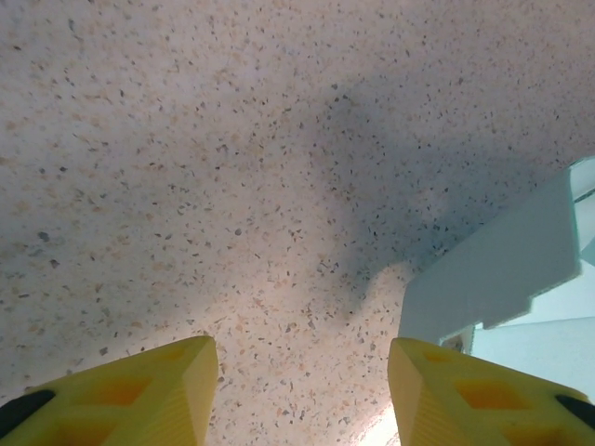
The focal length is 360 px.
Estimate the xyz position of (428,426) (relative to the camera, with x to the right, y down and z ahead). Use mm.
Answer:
(24, 38, 67)

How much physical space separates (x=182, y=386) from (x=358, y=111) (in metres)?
0.191

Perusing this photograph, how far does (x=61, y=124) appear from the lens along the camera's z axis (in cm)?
15.8

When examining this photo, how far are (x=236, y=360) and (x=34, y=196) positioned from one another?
0.358 feet

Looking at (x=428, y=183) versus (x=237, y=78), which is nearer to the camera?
(x=237, y=78)

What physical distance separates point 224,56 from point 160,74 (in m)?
0.037

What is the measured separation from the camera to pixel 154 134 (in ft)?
0.564

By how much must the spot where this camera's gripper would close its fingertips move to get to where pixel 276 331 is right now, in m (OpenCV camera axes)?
(-0.011, 0.017, 0.076)

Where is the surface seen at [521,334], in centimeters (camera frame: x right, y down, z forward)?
(13.5, 6.8, 21.6)

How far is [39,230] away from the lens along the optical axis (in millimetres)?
145

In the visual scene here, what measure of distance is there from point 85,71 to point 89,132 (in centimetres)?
3.2

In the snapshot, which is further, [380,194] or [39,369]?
[380,194]

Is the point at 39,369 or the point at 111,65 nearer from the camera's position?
the point at 39,369

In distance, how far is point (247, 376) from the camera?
0.524 feet

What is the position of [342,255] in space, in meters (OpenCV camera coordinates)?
(0.024, 0.018, 0.192)

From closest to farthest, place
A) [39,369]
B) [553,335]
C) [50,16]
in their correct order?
[39,369], [50,16], [553,335]

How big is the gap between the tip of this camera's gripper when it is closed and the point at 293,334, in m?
0.081

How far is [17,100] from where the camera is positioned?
0.506ft

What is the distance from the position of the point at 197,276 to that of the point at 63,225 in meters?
0.059

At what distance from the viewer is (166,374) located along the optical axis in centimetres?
6.9

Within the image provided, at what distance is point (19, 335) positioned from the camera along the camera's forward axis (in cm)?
13.4

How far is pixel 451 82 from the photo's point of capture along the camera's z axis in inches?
10.22

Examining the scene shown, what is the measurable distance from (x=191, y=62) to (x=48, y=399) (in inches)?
6.76

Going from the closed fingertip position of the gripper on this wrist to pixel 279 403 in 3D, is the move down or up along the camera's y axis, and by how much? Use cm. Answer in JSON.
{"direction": "down", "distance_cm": 4.7}

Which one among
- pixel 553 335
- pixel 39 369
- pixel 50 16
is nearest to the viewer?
pixel 39 369

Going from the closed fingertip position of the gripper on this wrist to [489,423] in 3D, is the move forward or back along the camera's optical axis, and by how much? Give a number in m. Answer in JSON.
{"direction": "back", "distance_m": 0.038}

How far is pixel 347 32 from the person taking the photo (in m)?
0.235
